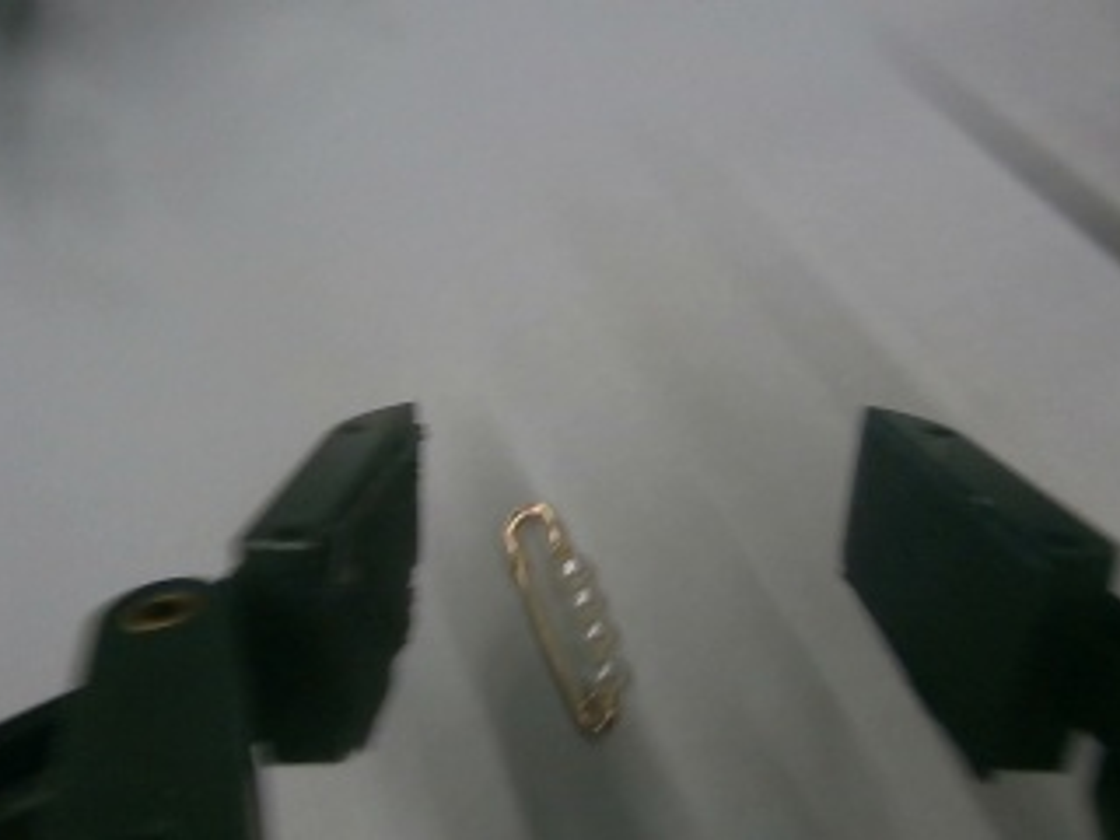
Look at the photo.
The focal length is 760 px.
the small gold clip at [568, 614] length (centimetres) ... 4
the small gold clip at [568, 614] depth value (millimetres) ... 125
